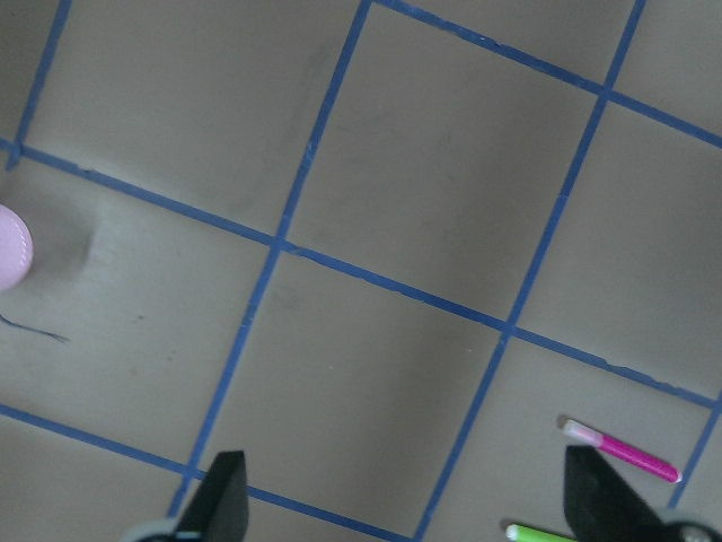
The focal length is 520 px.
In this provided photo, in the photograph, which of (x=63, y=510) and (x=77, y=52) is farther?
(x=63, y=510)

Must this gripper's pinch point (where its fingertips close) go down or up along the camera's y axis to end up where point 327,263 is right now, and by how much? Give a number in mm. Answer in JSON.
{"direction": "up", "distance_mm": 65}

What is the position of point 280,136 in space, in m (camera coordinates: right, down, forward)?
(-0.076, -0.123, 0.479)

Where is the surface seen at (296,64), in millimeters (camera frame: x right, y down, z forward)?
(-60, -185, 472)

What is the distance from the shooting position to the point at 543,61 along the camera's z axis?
484 millimetres

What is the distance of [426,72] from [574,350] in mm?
302

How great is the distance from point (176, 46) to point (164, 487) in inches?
16.28

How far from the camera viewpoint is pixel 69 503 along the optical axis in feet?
1.667

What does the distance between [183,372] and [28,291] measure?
158 mm

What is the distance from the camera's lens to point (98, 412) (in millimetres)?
499

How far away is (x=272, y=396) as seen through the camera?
50.7 cm

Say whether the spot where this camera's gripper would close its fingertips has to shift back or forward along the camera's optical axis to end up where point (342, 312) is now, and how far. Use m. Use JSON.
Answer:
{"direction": "forward", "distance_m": 0.341}

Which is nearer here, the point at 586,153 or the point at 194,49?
the point at 194,49

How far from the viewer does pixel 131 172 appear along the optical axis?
475 millimetres

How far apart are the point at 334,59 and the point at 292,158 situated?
0.096 metres

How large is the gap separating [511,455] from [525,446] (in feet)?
0.054

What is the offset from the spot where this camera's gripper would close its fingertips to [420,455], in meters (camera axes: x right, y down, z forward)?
(0.045, 0.126, 0.362)

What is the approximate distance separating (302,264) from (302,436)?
0.169 m

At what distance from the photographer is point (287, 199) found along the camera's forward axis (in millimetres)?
486

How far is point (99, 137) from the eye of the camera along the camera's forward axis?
1.544 ft

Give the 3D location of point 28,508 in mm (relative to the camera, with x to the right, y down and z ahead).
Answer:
(-326, 231, 506)

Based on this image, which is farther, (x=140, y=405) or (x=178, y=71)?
(x=140, y=405)

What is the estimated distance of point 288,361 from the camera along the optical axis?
504 mm

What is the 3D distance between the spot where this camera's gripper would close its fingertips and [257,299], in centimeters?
35.4

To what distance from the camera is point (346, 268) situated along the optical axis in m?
0.496
